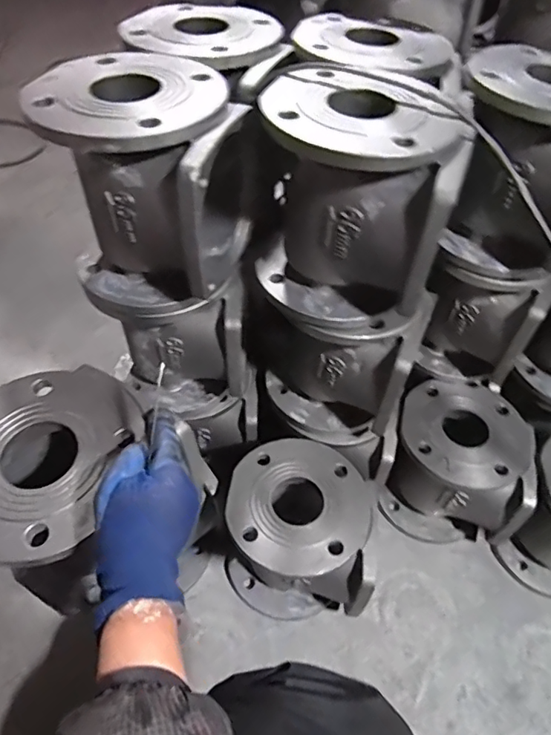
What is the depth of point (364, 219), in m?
0.451
